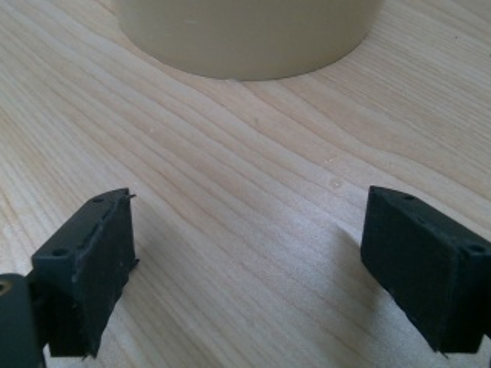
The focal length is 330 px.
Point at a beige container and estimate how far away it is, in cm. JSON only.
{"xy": [249, 40], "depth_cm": 12.5}
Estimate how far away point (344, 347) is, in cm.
9.2
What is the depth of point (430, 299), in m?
0.066
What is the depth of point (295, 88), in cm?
14.0
